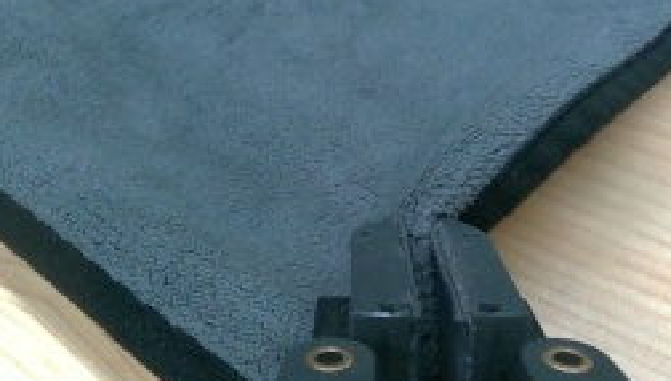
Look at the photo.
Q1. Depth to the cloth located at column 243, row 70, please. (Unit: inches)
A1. 7.8 inches.

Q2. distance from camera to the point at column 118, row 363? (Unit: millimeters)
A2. 153 millimeters.

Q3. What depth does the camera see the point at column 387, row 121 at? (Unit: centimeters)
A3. 17.7 centimeters.

